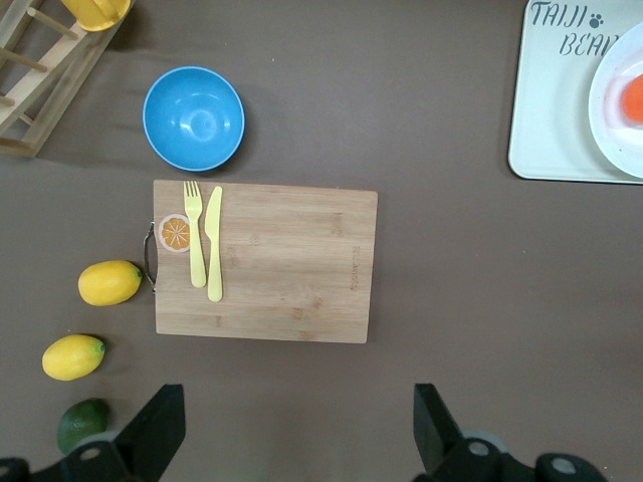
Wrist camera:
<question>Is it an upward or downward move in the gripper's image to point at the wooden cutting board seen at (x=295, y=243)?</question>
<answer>Up</answer>
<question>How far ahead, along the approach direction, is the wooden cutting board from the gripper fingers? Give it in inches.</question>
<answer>~16.8in</answer>
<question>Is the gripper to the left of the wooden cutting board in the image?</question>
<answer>Nope</answer>
